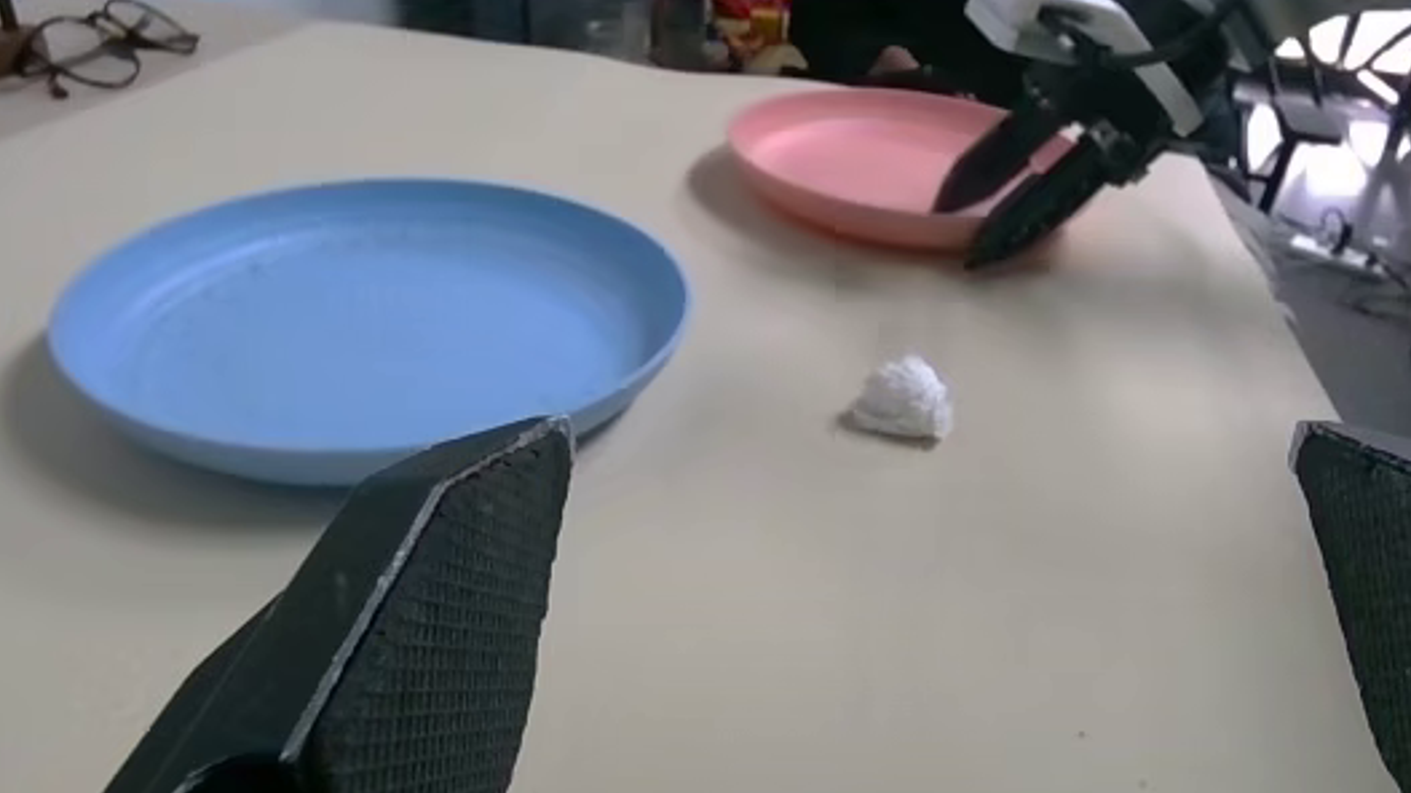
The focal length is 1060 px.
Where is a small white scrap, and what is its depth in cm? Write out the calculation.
Location: (903, 400)
Opposite edges: (858, 399), (951, 399)
Size in the image = 951 - 858 = 93 px
True size ≈ 3.1 cm
Distance from the camera = focal length * true size / size in the image = 1060 * 3.1 / 93 = 35.3 cm
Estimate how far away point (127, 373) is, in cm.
30.3
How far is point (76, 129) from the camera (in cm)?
50.0
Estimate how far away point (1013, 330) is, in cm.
42.0
